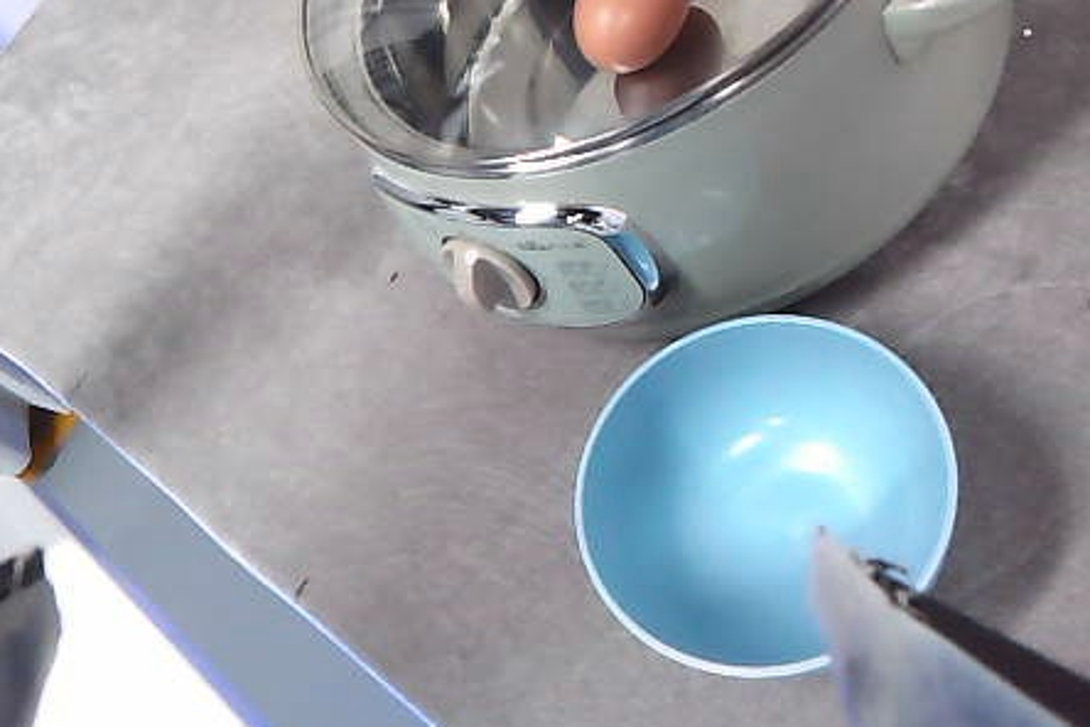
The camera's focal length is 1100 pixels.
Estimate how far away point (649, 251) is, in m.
0.370
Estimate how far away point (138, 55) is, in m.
0.762
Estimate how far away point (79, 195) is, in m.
0.720
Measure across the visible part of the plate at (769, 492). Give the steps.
Real size ~ 12.0 cm
Opposite edges: (607, 607), (917, 378)
Size in pixels = sqrt((917 - 607)**2 + (607 - 378)**2) = 385 px
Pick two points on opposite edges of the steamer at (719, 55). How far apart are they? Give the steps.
Real size ~ 25.4 cm
Opposite edges: (303, 55), (1007, 55)
Size in pixels = 1007 - 303 = 704 px
